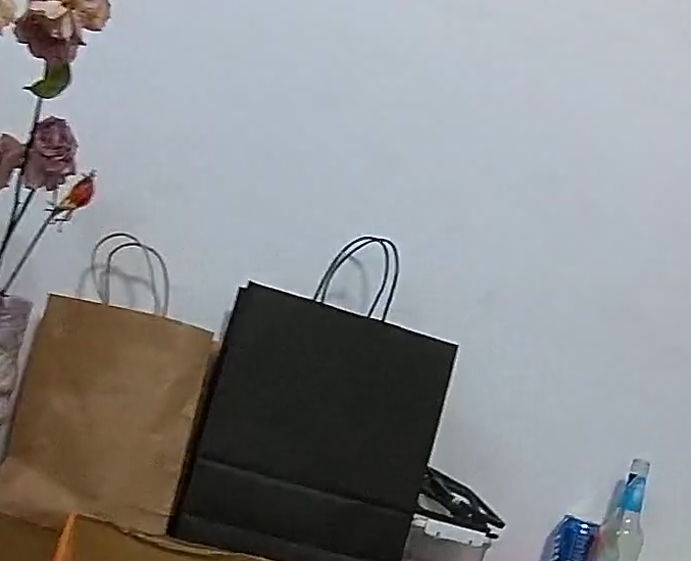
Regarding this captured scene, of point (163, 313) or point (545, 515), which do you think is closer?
point (163, 313)

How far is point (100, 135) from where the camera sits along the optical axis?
91.4 centimetres

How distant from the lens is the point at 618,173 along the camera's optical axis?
3.493ft

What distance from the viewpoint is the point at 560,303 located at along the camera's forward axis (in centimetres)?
101.9

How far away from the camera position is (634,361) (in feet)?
3.398

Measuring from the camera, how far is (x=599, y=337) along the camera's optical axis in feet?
3.369

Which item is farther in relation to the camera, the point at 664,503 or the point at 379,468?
the point at 664,503

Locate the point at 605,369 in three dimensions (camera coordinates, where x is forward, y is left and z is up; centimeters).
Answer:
(102.4, -36.7, -11.4)

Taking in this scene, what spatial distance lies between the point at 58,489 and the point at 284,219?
0.424 metres

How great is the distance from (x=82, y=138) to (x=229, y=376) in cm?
36.5

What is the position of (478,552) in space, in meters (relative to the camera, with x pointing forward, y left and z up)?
(0.844, -0.162, -0.312)

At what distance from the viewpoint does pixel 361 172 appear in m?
0.978

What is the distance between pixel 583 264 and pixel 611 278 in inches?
1.99

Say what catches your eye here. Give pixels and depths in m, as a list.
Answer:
- brown kraft bag (101, 419): 0.811 m
- matte black paper bag (321, 429): 0.820 m

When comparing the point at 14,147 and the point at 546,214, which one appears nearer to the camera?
the point at 14,147

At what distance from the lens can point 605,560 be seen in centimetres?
94.3

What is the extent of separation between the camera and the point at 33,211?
88.1cm

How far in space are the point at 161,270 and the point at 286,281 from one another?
0.153 metres
